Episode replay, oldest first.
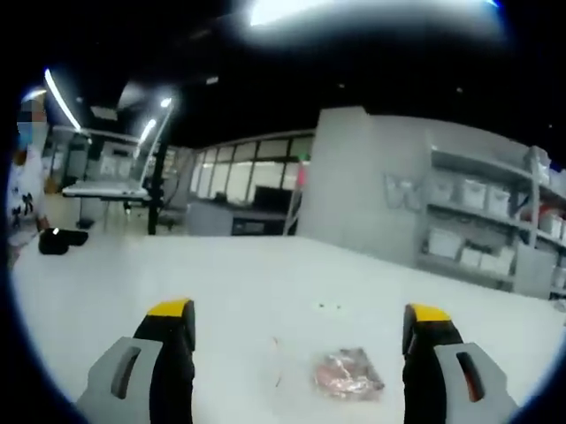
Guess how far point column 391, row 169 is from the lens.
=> 2.03 m.
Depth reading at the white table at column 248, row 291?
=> 0.32 m.
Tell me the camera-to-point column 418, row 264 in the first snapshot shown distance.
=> 1.73 m.
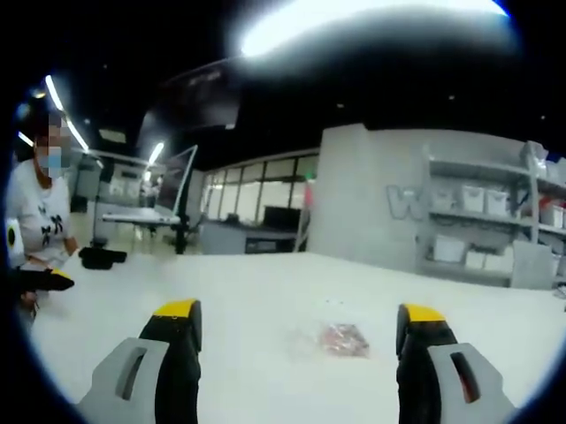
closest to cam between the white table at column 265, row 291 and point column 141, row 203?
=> The white table at column 265, row 291.
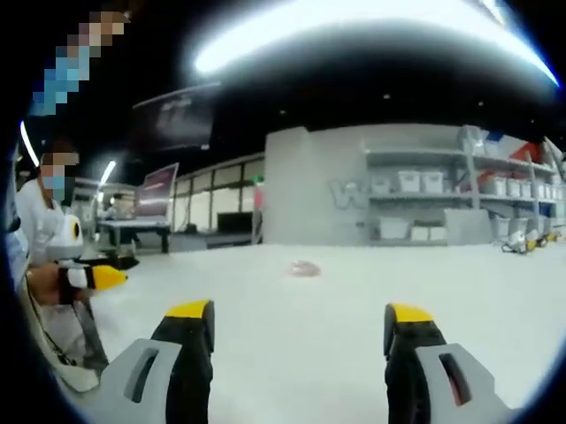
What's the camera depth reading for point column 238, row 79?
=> 2.00 m.
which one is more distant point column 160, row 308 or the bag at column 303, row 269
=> The bag at column 303, row 269.
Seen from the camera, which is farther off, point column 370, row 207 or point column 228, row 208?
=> Point column 228, row 208.
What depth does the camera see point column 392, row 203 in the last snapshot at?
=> 2.22 m.
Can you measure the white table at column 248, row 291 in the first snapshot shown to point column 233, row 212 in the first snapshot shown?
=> 1.82 m.
